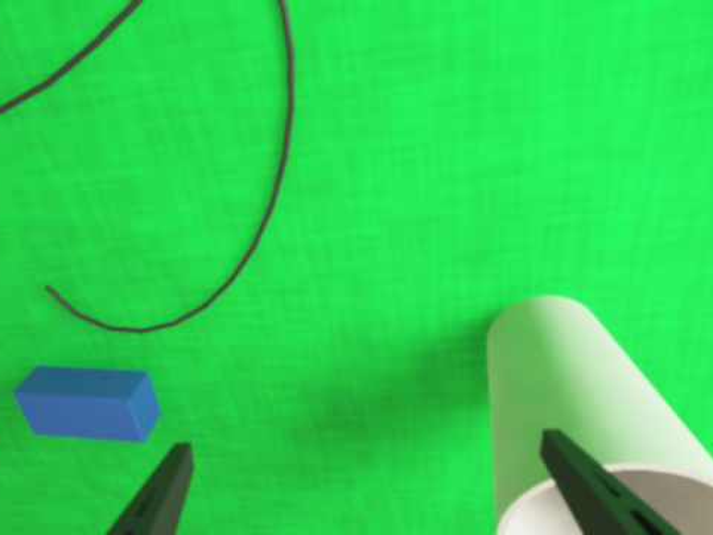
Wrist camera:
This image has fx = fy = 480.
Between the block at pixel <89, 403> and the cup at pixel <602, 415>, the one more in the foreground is the cup.
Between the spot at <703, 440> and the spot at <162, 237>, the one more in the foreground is the spot at <162, 237>.
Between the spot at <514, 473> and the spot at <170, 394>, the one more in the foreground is the spot at <514, 473>.
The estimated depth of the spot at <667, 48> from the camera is 0.193 metres.
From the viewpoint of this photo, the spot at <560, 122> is 0.210 metres away.
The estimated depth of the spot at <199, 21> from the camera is 0.200 metres.
